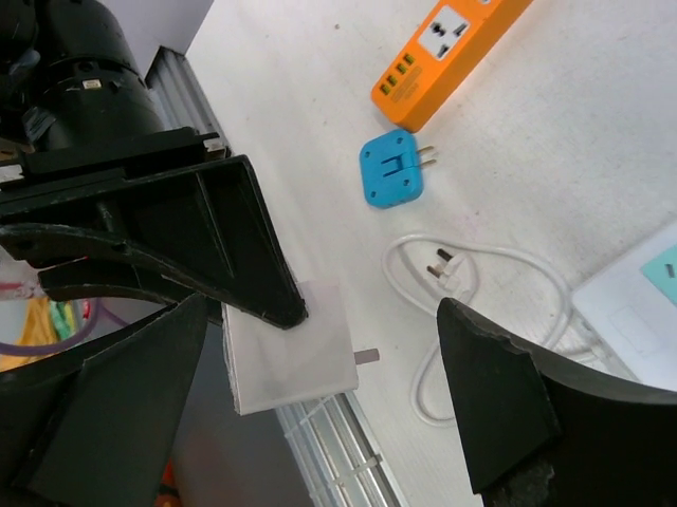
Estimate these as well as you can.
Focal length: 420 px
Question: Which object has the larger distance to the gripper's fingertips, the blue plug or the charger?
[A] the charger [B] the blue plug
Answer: B

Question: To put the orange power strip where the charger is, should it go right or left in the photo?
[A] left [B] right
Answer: A

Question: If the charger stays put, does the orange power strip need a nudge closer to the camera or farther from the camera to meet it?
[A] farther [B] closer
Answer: B

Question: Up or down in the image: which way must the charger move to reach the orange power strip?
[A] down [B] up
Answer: B

